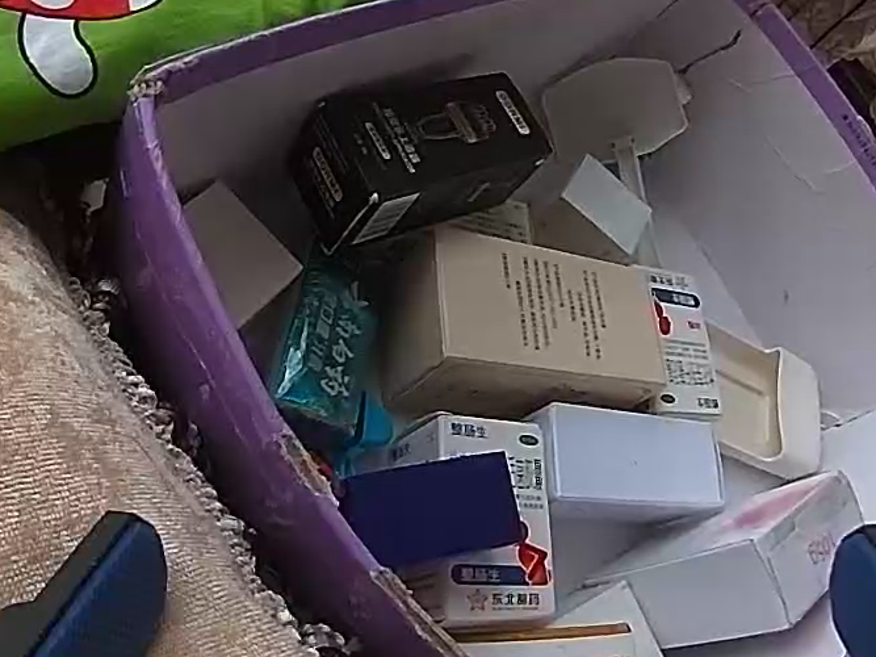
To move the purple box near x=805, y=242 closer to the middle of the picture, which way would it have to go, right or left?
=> left
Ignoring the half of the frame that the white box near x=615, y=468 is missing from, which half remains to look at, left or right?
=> right
